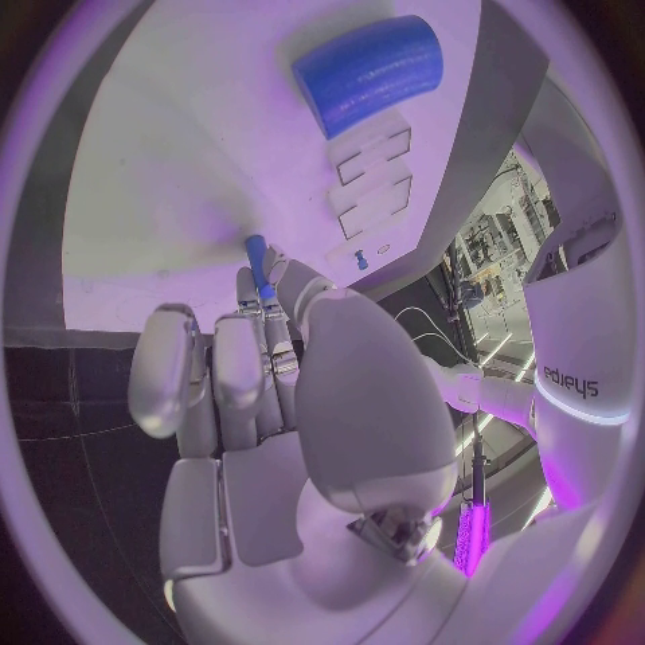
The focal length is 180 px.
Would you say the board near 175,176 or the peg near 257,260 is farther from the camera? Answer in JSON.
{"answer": "peg"}
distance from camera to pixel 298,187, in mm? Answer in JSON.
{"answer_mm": 118}
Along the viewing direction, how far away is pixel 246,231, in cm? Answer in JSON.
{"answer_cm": 13.6}
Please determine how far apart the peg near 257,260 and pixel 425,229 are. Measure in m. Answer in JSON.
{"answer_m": 0.286}
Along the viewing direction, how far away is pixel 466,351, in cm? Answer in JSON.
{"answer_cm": 62.6}
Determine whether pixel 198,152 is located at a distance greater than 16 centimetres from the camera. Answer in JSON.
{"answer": false}
